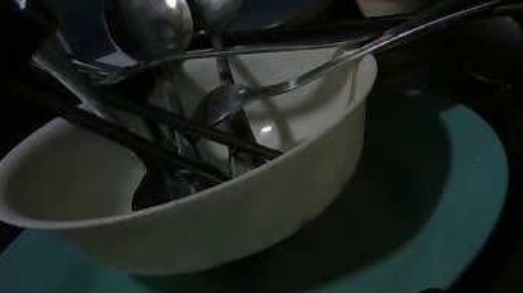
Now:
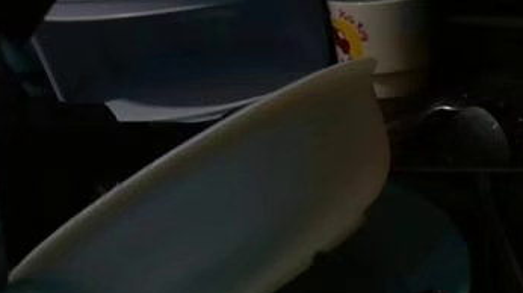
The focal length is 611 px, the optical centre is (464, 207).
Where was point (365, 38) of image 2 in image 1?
out of view
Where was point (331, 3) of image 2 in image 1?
out of view
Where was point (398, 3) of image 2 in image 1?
out of view
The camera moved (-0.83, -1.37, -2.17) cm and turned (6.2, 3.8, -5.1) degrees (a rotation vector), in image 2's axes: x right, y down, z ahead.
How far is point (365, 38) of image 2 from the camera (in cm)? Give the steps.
Match in image 1: out of view, so can't triangulate
Depth by eye ≈ 50.0 cm
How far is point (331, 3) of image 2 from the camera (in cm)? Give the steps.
Match in image 1: out of view, so can't triangulate
Depth by eye ≈ 51.2 cm
